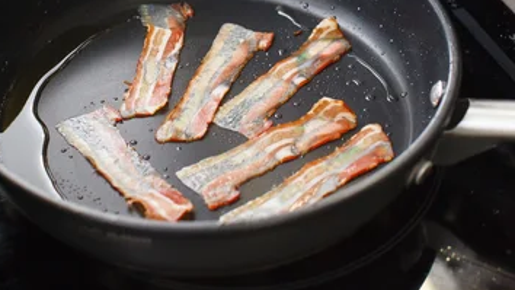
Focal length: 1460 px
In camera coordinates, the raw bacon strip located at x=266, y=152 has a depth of 75 cm.
